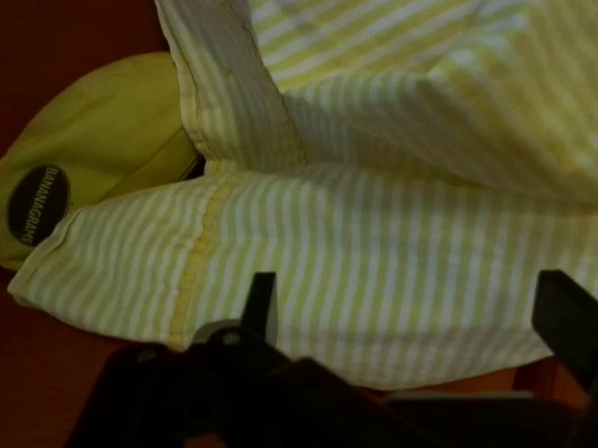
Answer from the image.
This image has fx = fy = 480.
Find the distance between the case at pixel column 106, row 130 and the camera. Tell me briefly.
Answer:
Somewhere near 29.5 cm.
How far does point column 187, row 30 lie from the point of view of this shot? Tell me briefly.
Answer:
It's about 27.8 cm away.
Let me know whether the towel at pixel column 368, row 244 is farther from the camera than 8.7 cm. Write 1 for yes and 0 for no.
Answer:
1
Is point column 246, row 314 nearer to the camera than point column 330, row 324, or the other way round? Tell me briefly.
Answer:
I'd say point column 246, row 314.
Looking at this photo, what's the depth of point column 326, row 327? Tell me briefly.
Answer:
21.1 cm from the camera.
How far does the camera sit from point column 406, row 334? Tell me briefly.
Answer:
I'd say 20.5 cm.
Given 40 cm, is point column 401, row 321 nearer the camera than that? Write 1 for yes and 0 for no.
Answer:
1
how far away is point column 27, row 59 from the camera in this shot
Tell me briefly.
Answer:
Maybe 30.9 cm.
